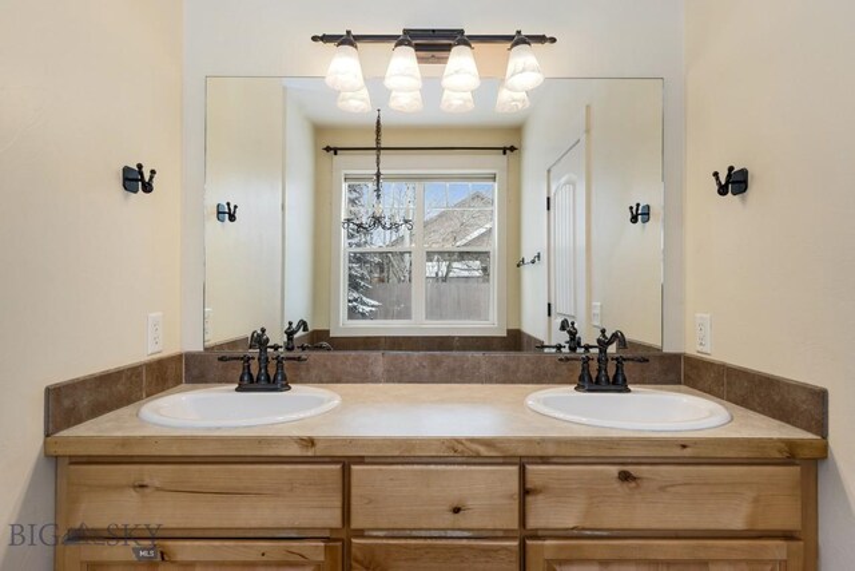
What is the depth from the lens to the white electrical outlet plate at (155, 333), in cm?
150.6
